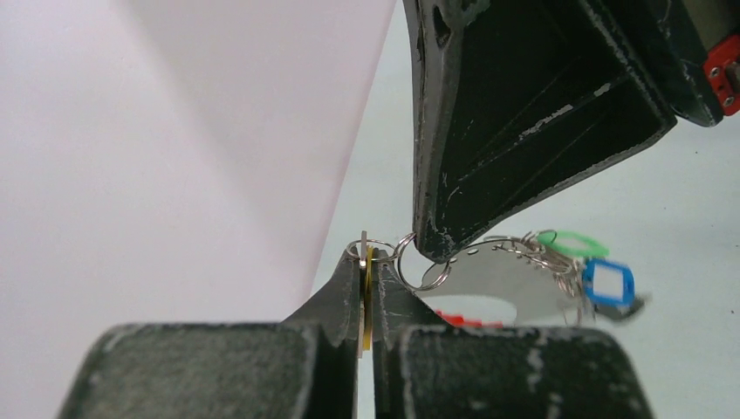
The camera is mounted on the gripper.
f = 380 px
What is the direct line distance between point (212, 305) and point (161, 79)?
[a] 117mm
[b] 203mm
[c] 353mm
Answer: c
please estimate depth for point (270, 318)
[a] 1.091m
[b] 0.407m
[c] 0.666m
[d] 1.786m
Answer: c
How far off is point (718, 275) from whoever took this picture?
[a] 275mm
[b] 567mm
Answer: a
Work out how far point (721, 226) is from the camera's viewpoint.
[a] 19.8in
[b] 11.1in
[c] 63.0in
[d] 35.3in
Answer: b
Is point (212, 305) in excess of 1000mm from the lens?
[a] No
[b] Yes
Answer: a
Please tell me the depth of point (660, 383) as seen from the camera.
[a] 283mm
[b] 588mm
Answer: a
